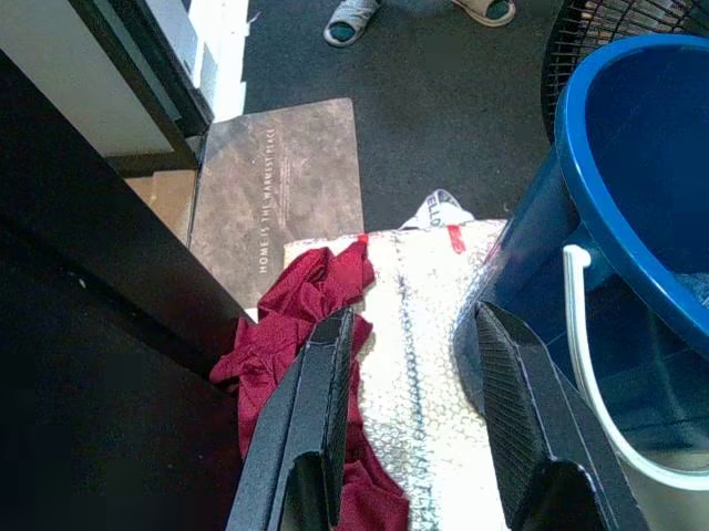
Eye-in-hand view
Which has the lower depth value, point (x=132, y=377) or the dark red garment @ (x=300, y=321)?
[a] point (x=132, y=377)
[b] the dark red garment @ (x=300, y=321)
[a] point (x=132, y=377)
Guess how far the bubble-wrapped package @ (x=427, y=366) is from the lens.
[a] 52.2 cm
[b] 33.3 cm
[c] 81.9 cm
[a] 52.2 cm
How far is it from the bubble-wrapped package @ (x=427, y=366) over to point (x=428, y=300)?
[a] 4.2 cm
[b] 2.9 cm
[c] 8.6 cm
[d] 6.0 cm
[c] 8.6 cm
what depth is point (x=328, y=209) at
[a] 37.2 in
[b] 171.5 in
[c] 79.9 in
[a] 37.2 in
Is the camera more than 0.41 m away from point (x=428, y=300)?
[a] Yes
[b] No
[a] Yes
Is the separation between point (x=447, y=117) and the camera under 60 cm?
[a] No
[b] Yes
[a] No
